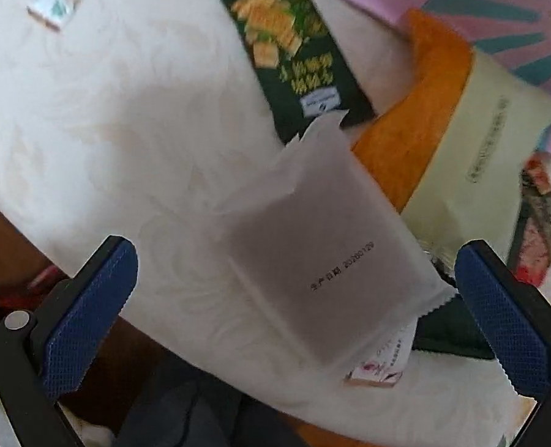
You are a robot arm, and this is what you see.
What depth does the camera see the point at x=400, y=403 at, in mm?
approx. 179 mm

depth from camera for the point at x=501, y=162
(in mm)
approx. 141 mm

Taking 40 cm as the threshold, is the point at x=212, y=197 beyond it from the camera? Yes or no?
no

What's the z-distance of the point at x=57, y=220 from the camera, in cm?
approx. 15.5 cm

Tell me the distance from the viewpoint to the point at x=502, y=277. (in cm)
approx. 8.6 cm

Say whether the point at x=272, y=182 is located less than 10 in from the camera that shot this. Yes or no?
yes

